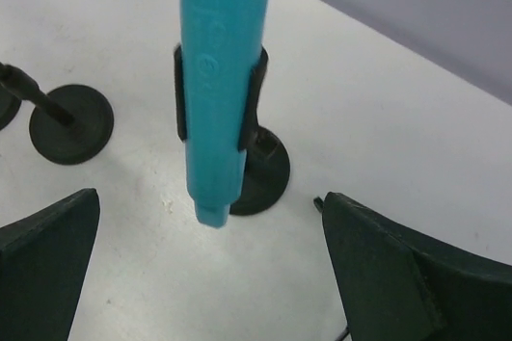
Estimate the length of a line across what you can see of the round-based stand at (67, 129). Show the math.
Real span ≈ 10.6 cm
Edges: (44, 156), (100, 93)
Span in pixels = sqrt((100 - 44)^2 + (156 - 93)^2) = 84 px
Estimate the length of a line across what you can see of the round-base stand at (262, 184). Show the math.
Real span ≈ 9.7 cm
Edges: (254, 214), (276, 136)
Span in pixels = sqrt((276 - 254)^2 + (214 - 136)^2) = 81 px
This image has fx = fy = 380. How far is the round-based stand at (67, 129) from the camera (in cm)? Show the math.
Distance = focal length * real span / span in pixels = 380 * 10.6 / 84 = 48.0 cm
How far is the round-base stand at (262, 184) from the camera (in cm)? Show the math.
Distance = focal length * real span / span in pixels = 380 * 9.7 / 81 = 45.5 cm
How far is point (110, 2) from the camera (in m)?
0.55
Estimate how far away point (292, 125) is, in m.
0.48
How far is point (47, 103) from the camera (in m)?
0.43
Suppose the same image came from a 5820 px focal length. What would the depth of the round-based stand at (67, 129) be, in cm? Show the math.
Distance = focal length * real span / span in pixels = 5820 * 10.6 / 84 = 734.4 cm
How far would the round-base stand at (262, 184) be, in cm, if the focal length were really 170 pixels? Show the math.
Distance = focal length * real span / span in pixels = 170 * 9.7 / 81 = 20.4 cm
